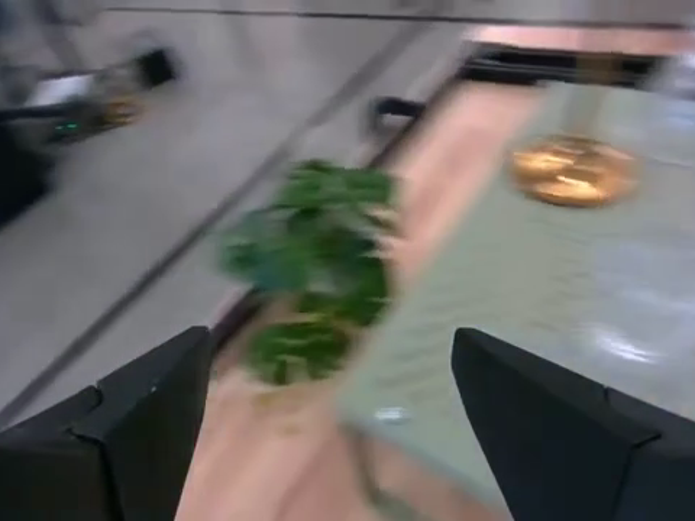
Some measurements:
Operator: Along the gripper's forward direction, how far do the fingertips have left to the plant at 316,268 (metres)? Just the number.
Robot: 0.251
